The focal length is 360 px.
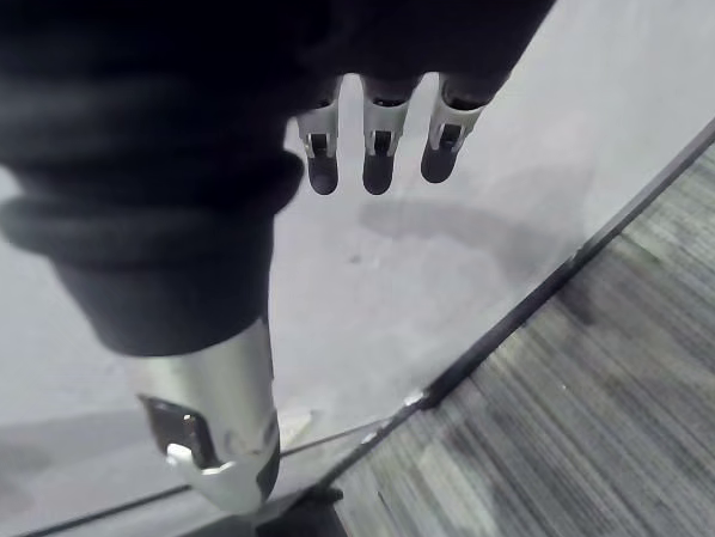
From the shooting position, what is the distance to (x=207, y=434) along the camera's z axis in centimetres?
8.2

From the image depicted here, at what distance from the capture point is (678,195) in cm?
53.8

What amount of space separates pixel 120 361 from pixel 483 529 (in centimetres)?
70.4

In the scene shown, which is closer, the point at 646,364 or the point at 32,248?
the point at 32,248

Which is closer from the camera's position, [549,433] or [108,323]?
[108,323]

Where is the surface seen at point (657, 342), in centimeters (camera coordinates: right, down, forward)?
(42.1, 10.5, 51.9)

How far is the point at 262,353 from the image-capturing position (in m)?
0.089

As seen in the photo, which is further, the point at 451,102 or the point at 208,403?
the point at 451,102

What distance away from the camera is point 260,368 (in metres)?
0.088

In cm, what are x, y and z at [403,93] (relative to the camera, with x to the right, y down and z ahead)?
(1.5, -5.8, 12.3)

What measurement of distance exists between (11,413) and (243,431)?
140mm

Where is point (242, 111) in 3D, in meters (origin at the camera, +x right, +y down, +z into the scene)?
(-0.015, -0.020, 0.047)

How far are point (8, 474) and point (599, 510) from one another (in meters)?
0.676

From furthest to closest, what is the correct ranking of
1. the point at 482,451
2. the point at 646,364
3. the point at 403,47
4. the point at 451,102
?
the point at 482,451 > the point at 646,364 > the point at 451,102 > the point at 403,47

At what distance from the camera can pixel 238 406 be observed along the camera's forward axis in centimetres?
8.5

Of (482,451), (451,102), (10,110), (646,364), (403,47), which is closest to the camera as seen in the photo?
(10,110)

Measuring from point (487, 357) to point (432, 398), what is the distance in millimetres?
124

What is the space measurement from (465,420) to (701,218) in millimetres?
479

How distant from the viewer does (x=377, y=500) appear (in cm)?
76.8

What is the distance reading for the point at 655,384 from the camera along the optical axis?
509 millimetres

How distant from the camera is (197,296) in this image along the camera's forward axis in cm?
6.7

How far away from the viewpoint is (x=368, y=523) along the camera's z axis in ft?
2.534

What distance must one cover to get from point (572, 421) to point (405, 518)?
389 mm
